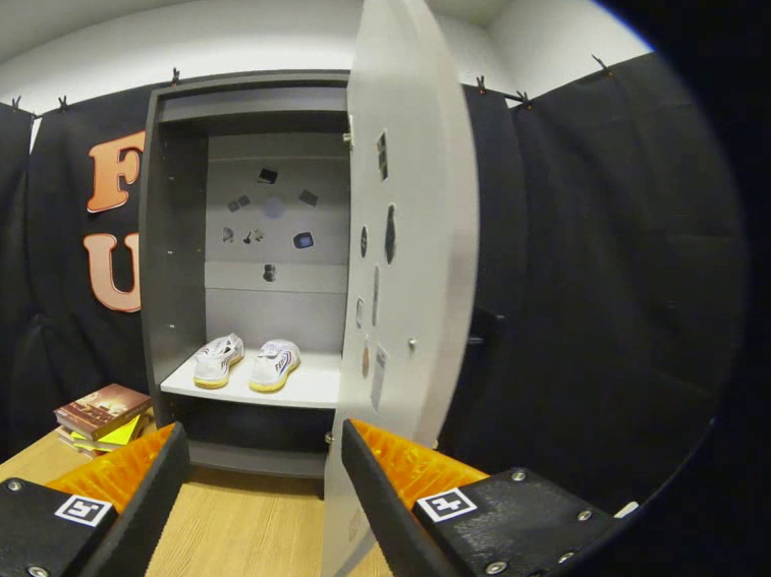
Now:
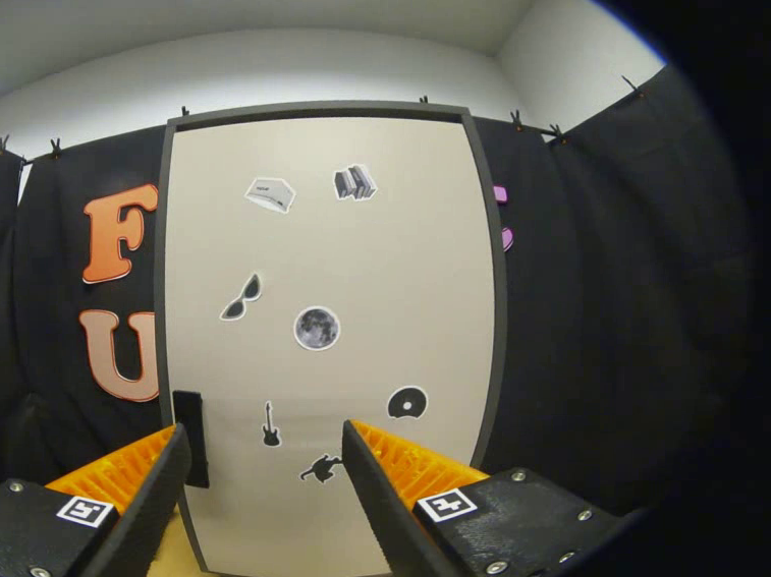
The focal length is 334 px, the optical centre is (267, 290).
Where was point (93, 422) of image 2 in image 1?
[90, 337]
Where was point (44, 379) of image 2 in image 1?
[49, 302]
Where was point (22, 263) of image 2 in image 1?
[33, 201]
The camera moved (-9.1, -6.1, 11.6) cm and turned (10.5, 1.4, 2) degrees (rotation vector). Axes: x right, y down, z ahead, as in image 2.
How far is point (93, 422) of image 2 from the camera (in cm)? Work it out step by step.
Same point in image 1: (90, 337)
Lens distortion: too large to triangulate
Depth by eye ≈ 84.9 cm
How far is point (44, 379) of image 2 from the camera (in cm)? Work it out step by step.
Same point in image 1: (49, 302)
Lens distortion: too large to triangulate
Depth by eye ≈ 84.0 cm
